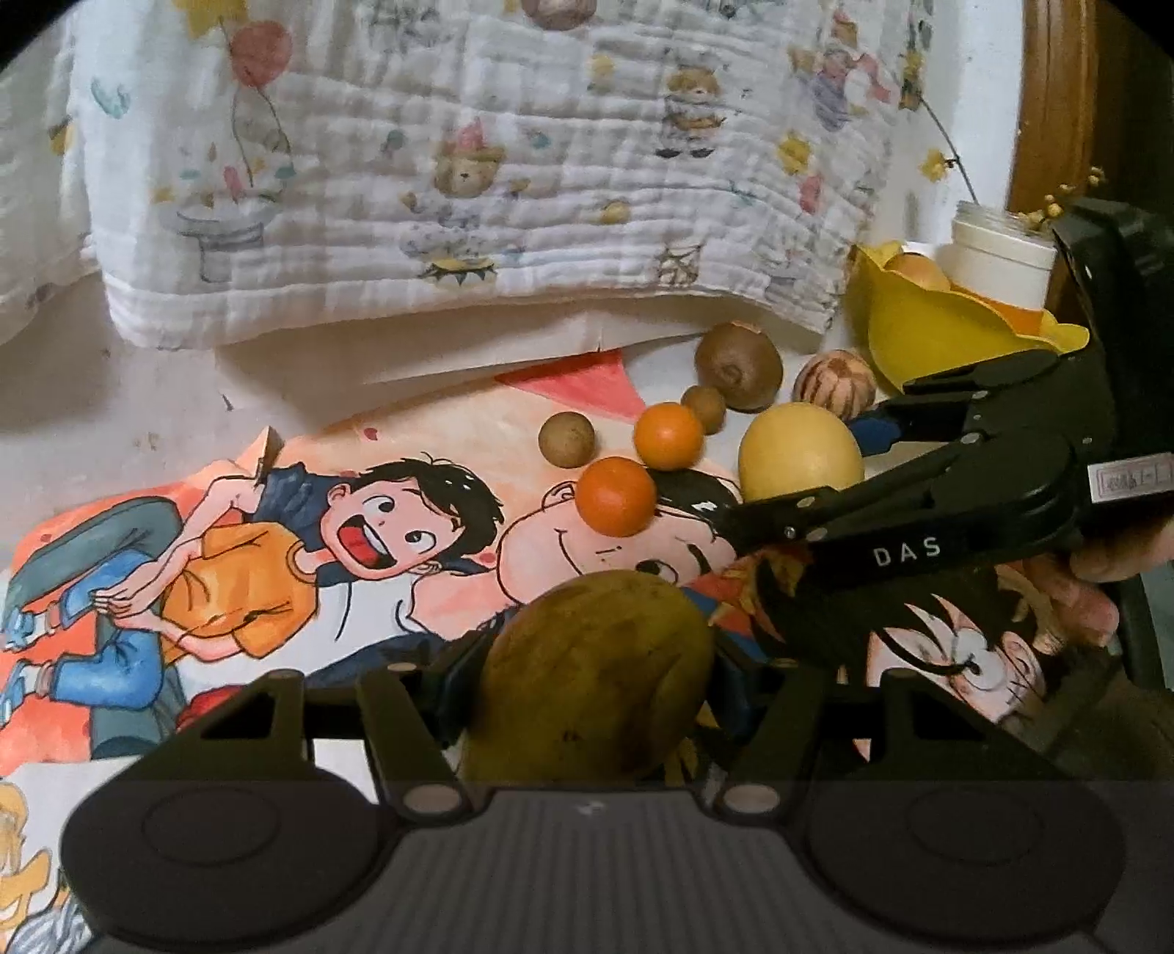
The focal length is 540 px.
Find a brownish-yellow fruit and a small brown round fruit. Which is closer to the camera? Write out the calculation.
Brownish-yellow fruit: pixel (596, 677), depth ≈ 11.1 cm
Small brown round fruit: pixel (569, 435), depth ≈ 25.5 cm
Depths: 11.1 < 25.5
Answer: brownish-yellow fruit
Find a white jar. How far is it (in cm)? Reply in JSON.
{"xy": [996, 260], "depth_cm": 25.9}
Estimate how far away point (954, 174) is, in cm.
37.3
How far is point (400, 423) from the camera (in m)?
0.27
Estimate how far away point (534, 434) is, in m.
0.28
